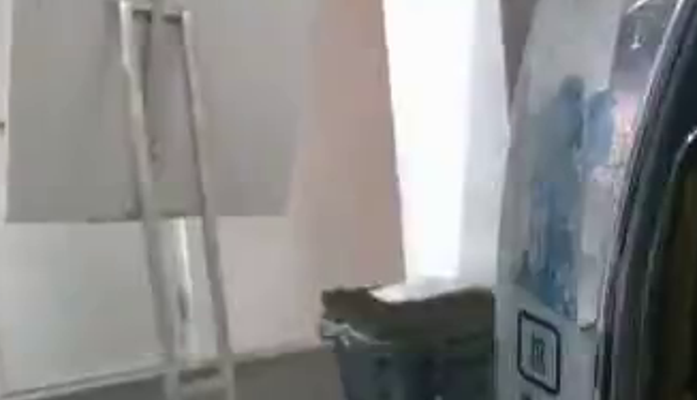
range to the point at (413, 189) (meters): 2.04
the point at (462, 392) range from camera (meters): 1.37
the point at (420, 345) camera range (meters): 1.34
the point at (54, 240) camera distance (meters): 3.19
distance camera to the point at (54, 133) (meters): 1.27
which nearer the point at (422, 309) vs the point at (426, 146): point at (422, 309)
